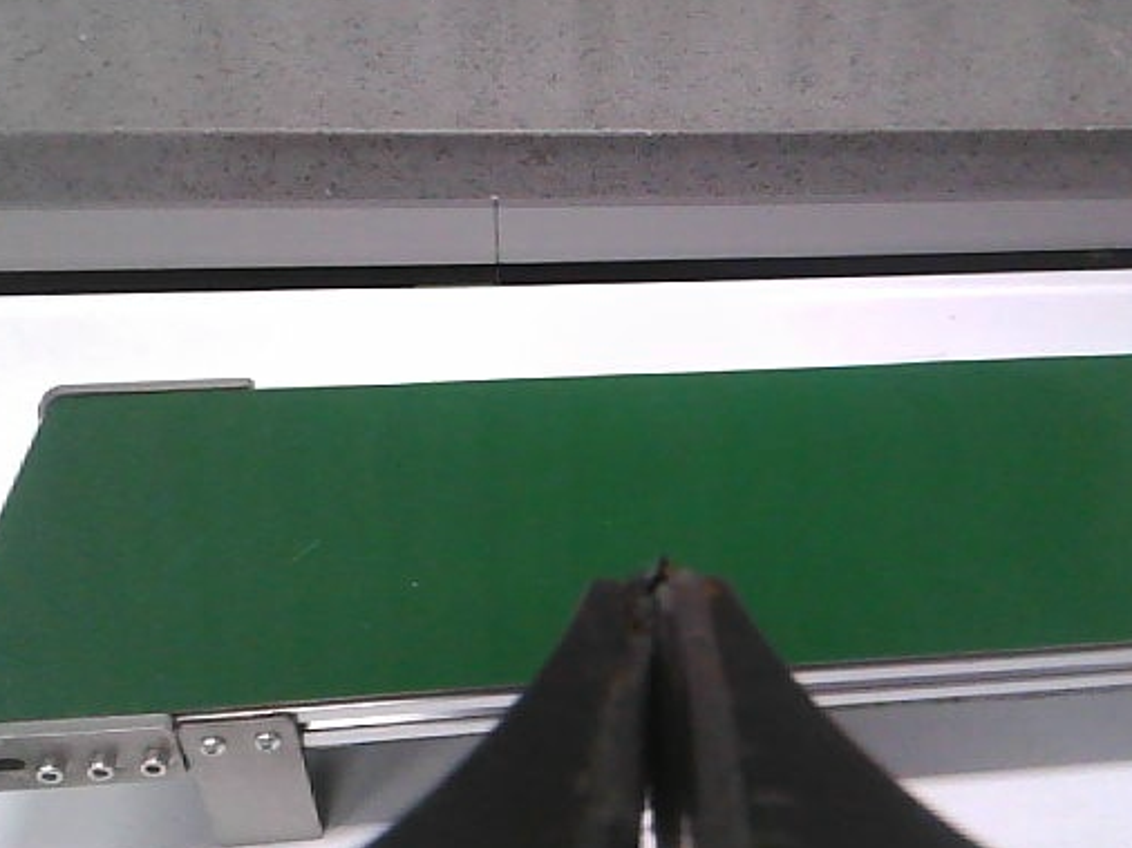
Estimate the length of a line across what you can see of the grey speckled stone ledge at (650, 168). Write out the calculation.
True span ≈ 3.5 cm
Edge pixels: (650, 135), (651, 200)
Span in the image = √((651 − 650)² + (200 − 135)²) = 65 px
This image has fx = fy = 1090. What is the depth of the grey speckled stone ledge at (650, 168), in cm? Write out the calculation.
Depth = focal length × true span ÷ span in the image = 1090 × 3.5 ÷ 65 = 58.7 cm
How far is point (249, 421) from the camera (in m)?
0.422
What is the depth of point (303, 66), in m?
0.592
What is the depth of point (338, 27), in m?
0.631
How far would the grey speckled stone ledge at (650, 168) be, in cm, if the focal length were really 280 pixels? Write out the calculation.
Depth = focal length × true span ÷ span in the image = 280 × 3.5 ÷ 65 = 15.1 cm
